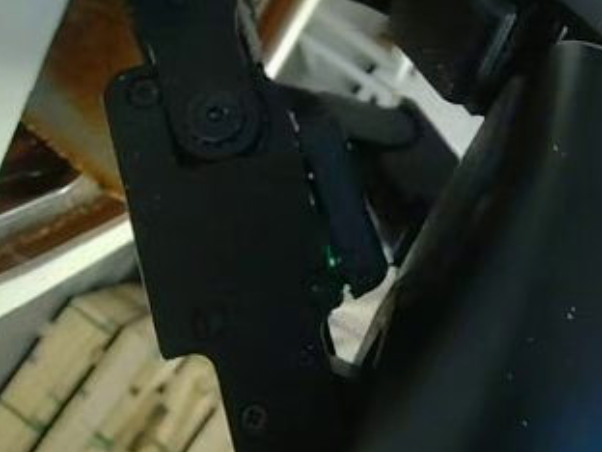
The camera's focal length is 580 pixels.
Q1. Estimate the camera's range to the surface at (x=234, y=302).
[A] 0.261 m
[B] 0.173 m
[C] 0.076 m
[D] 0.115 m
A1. C

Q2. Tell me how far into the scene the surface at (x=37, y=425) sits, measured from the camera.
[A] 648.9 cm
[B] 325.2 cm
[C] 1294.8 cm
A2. B

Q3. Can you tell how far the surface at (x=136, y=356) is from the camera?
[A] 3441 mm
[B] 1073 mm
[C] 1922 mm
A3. A

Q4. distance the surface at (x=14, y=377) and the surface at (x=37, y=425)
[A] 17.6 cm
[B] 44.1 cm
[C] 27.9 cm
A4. C

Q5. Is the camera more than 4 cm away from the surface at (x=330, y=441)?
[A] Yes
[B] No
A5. A

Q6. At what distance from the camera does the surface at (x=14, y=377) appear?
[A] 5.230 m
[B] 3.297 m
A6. B

